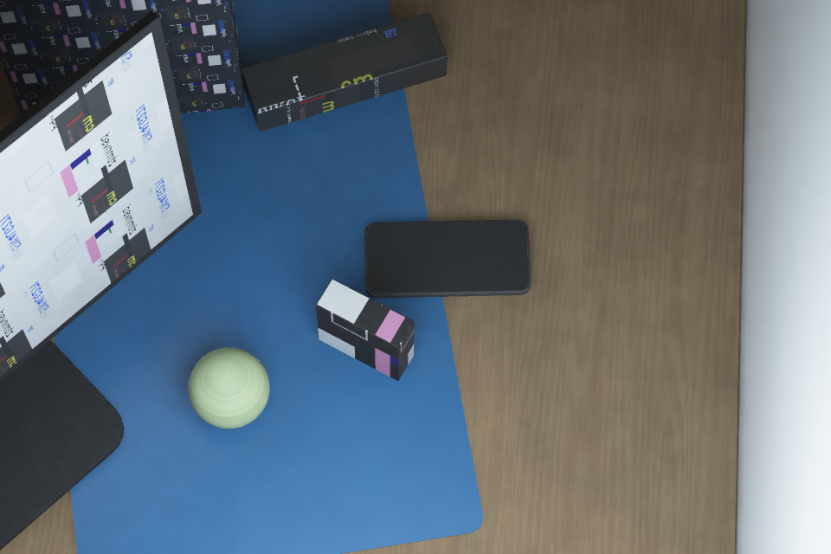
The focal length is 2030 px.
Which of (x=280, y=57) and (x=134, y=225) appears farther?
(x=280, y=57)

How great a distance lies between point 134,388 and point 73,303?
0.399ft

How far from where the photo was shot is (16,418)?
1.68 m

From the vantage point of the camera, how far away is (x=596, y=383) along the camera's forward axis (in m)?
1.71

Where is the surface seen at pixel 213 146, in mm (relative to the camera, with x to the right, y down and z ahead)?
(-178, -115, 1785)

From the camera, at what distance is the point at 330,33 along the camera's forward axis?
182.9cm

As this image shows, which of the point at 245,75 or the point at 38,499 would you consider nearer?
the point at 38,499

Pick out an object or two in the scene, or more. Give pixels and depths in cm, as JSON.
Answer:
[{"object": "phone", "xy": [447, 259], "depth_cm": 173.8}]

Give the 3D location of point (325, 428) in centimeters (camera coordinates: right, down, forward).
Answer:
(-7.5, 12.6, 168.8)

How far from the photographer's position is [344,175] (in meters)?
1.78

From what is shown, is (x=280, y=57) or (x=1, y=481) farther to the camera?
(x=280, y=57)

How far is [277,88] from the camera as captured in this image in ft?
5.79

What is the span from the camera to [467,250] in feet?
5.71

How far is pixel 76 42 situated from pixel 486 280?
0.40m

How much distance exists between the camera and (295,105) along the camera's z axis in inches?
69.56

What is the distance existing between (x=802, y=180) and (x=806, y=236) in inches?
2.20

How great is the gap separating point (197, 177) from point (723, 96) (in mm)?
473

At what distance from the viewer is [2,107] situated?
1.80 metres
